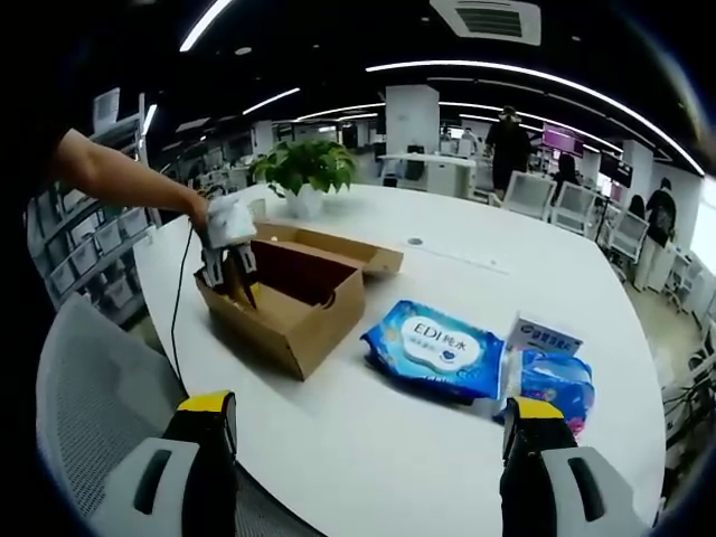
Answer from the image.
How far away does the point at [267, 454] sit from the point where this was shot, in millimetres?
198 mm
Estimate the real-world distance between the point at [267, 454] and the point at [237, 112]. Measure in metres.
6.934 m
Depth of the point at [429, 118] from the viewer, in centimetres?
442.2 cm
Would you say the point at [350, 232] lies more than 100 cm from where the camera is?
Nope
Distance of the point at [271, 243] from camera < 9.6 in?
Nope
